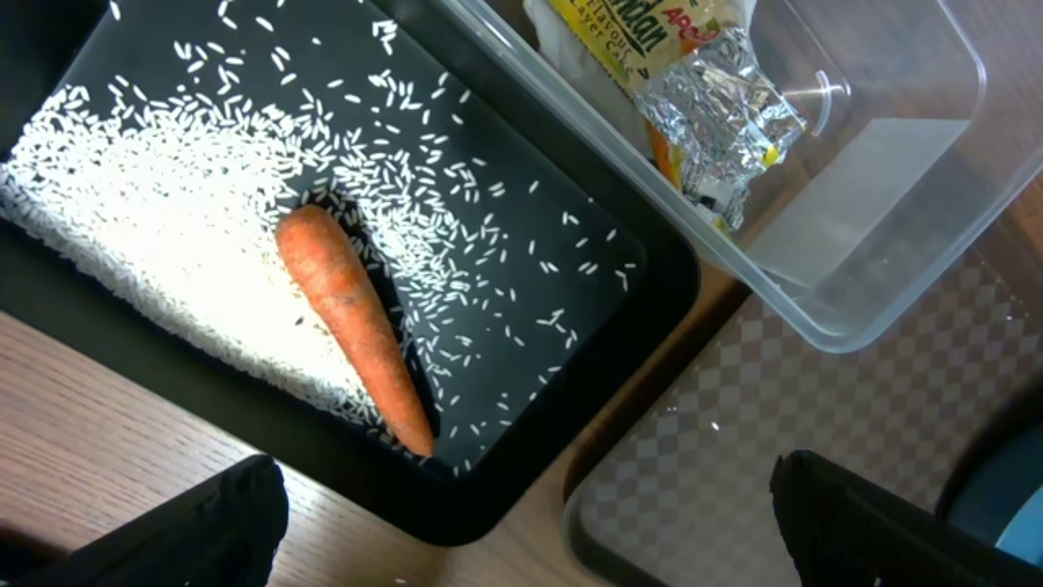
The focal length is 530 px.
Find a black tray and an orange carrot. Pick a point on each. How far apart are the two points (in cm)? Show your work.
Black tray: at (447, 507), depth ~ 28.3 cm
Orange carrot: at (316, 251), depth ~ 21.8 cm
Gap in the image plane ~ 13.9 cm
Depth gap = 28.3 - 21.8 = 6.5 cm
Straight-line distance = sqrt(gap in the image plane**2 + depth gap**2) = sqrt(13.9**2 + 6.5**2) = 15.3 cm
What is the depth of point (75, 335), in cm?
20.9
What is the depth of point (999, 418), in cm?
34.0
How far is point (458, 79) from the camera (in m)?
0.232
